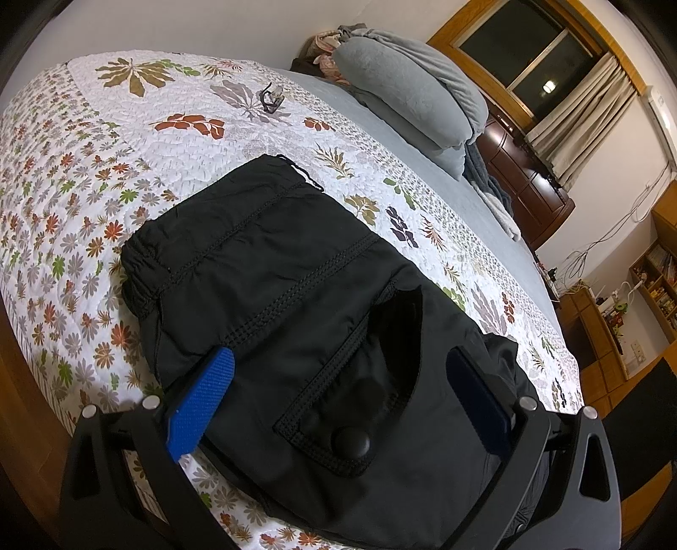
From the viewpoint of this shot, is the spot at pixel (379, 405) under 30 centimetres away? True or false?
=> True
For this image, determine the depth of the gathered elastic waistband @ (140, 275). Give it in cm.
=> 8.9 centimetres
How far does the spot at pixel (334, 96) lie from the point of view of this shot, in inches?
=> 29.7 inches
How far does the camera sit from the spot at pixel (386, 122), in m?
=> 0.977 metres
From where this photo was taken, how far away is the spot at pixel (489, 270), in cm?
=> 60.3 centimetres
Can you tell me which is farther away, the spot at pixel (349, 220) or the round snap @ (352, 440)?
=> The spot at pixel (349, 220)
